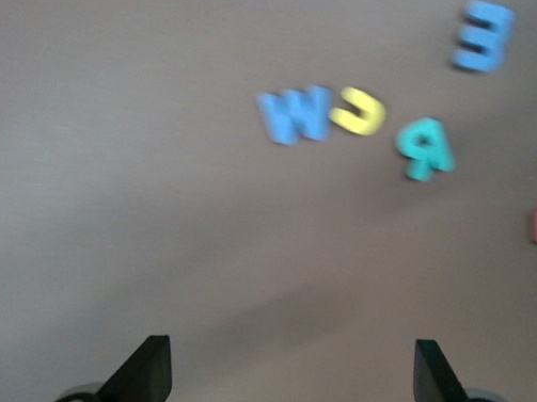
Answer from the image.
how far till the fingertips are even with the loose letters at (412, 145) 10.3cm
How far do you have to raise or lower the gripper, in its own frame, to point straight at the loose letters at (412, 145)? up by 8.9cm
Is the loose letters at (412, 145) sitting left or right of the fingertips? right
